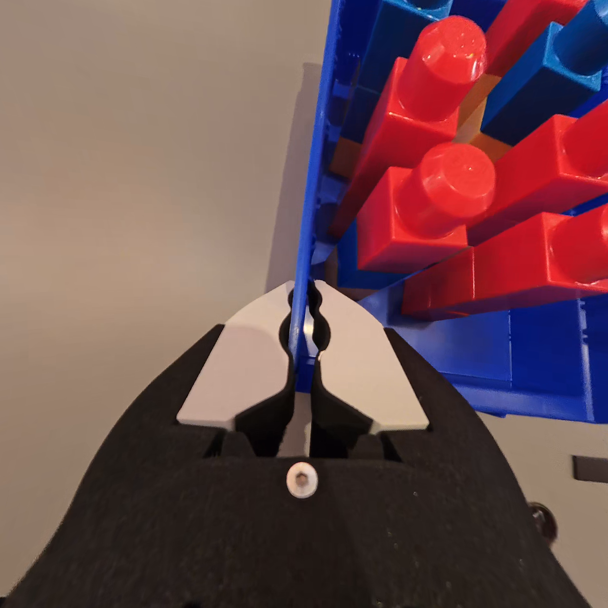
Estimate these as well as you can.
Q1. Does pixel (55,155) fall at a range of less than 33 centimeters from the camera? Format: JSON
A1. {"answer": true}

